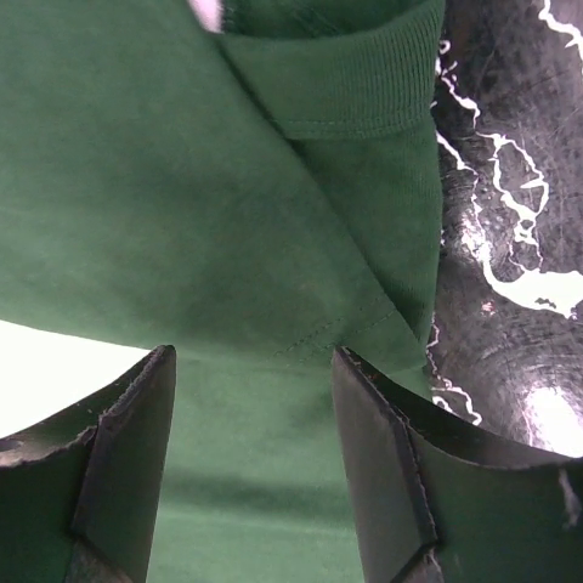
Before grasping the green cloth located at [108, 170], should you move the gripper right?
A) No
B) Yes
A
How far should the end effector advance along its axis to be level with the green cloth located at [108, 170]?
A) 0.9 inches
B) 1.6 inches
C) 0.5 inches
B
